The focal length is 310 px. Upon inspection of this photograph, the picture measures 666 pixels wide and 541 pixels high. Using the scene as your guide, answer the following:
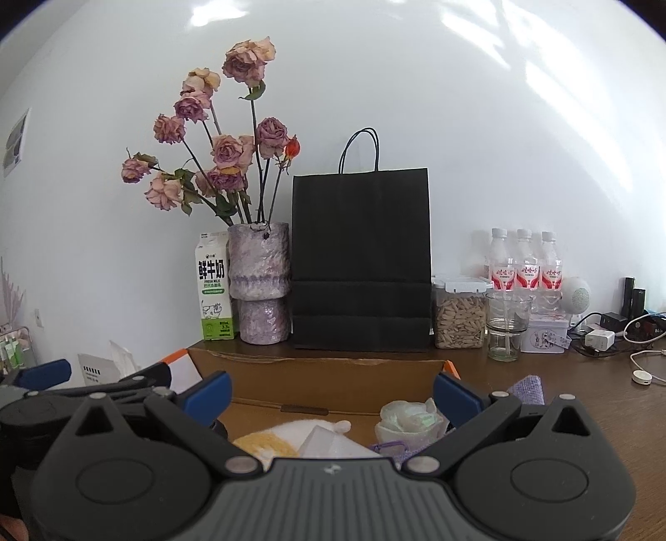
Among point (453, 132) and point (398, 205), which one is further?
point (453, 132)

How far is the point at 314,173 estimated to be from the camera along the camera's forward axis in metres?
0.630

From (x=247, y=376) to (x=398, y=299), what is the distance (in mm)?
295

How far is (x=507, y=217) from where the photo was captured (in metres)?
0.572

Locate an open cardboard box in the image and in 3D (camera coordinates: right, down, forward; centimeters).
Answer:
[325, 377], at (-1.0, 8.7, 34.6)

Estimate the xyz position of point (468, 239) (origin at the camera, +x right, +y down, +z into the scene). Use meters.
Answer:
(0.285, -0.128, 0.602)

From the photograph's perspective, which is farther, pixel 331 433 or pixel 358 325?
pixel 358 325

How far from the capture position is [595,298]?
554 millimetres

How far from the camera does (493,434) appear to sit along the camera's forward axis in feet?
0.220

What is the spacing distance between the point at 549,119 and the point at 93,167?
1.347 metres

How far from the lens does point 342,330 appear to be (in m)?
0.568

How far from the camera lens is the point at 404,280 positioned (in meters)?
0.529

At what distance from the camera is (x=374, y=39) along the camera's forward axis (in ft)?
1.766

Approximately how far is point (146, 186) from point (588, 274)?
1.177 meters

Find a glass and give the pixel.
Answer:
[508, 325]

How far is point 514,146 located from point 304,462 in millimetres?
730

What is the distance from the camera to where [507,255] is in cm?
55.4

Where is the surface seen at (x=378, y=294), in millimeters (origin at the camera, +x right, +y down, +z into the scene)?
(80, -10, 546)

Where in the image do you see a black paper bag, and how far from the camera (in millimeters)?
(361,258), 545 millimeters
